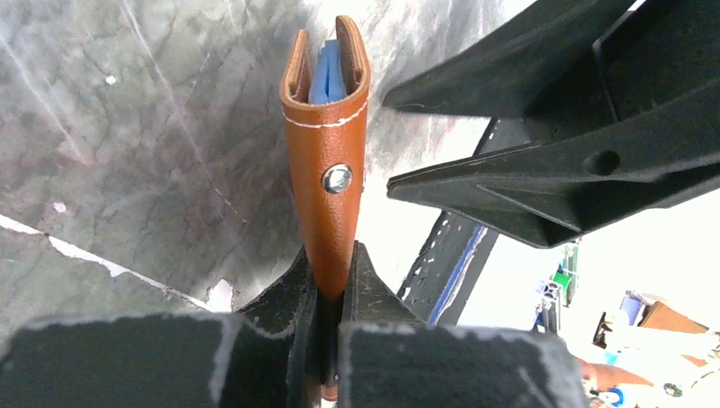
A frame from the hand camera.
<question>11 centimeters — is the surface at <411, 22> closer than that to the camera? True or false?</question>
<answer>False.</answer>
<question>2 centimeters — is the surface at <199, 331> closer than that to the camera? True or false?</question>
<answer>False.</answer>
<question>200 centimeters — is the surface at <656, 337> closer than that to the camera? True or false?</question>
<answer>True.</answer>
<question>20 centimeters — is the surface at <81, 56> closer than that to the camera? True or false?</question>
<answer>True.</answer>
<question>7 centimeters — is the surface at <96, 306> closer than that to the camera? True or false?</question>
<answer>False.</answer>
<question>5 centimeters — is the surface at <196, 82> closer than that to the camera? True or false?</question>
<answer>False.</answer>
